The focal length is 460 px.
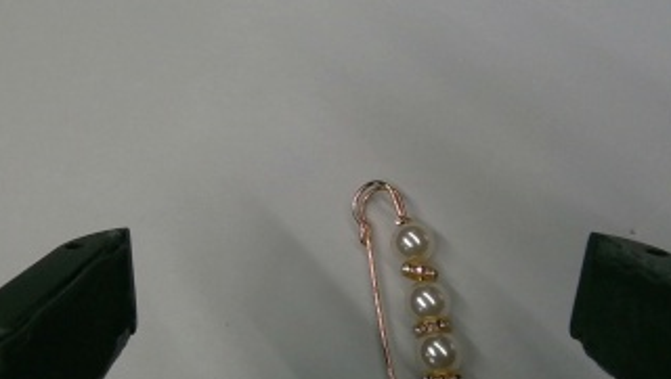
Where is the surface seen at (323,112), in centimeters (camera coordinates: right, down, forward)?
(-0.4, -2.5, 14.9)

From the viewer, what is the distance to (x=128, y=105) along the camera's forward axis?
166mm

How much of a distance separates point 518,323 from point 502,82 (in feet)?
0.231

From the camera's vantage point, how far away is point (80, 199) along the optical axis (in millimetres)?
154

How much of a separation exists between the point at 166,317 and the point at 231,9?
11.5 centimetres

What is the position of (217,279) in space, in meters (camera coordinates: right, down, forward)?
(-0.036, 0.027, 0.134)

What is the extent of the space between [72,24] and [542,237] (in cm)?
19.7

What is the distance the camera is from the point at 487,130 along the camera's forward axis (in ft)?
0.447

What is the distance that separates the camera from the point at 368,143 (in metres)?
0.142

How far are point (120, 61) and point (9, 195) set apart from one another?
66 mm

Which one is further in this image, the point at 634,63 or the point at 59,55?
the point at 59,55

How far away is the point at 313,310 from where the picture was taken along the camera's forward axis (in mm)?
126

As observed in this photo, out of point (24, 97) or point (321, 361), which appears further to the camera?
point (24, 97)

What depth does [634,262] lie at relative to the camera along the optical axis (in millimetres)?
79

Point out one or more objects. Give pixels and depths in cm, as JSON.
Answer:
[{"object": "pearl pin", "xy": [418, 325], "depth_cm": 11.9}]

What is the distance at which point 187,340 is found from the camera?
12.9 cm

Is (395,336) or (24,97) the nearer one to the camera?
(395,336)

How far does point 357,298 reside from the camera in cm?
12.5
